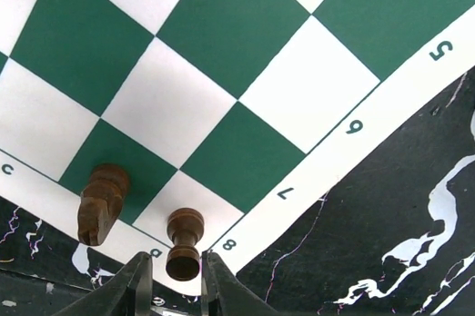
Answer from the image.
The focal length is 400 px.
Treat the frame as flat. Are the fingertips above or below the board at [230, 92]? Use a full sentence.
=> The fingertips appear below the board at [230, 92] in the frame.
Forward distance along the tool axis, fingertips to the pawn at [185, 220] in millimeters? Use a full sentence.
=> Projected onto the approach axis, the distance from the fingertips to the pawn at [185, 220] comes to 25 mm.
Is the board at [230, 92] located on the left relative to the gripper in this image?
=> No
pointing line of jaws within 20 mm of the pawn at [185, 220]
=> Yes
